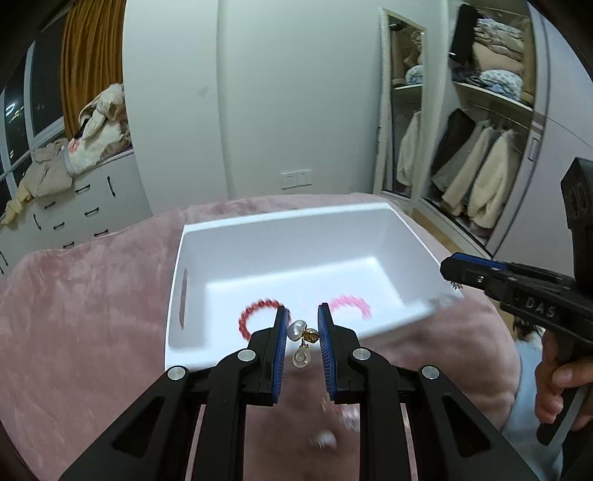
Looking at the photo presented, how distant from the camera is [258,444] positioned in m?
0.17

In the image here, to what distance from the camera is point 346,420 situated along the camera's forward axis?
0.19m

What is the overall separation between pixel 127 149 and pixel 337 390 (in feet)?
4.66

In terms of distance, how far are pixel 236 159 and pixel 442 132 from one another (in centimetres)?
140.9

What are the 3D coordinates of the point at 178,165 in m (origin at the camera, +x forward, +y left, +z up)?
(0.809, 0.505, 0.379)

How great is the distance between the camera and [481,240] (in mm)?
1186

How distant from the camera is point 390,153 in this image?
1.79m

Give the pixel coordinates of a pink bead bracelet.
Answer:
[352,303]

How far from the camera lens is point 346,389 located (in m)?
0.06

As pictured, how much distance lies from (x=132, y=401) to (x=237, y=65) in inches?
44.10

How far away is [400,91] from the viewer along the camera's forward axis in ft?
4.77

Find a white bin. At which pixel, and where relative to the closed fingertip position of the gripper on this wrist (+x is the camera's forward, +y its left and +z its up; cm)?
[230,237], offset (14.8, 8.5, 5.8)

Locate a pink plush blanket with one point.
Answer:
(85, 318)

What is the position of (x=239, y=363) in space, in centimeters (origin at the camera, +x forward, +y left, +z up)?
(7.0, 2.0, -3.7)

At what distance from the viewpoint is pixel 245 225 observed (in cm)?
27.2

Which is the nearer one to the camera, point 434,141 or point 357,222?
point 357,222

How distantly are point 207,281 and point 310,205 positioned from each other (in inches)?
10.70

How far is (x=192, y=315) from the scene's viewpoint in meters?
0.24

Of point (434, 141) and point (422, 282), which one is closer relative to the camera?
point (422, 282)

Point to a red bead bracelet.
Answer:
(256,311)

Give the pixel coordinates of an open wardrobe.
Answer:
(482,148)

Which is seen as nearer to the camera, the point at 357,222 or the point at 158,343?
the point at 158,343
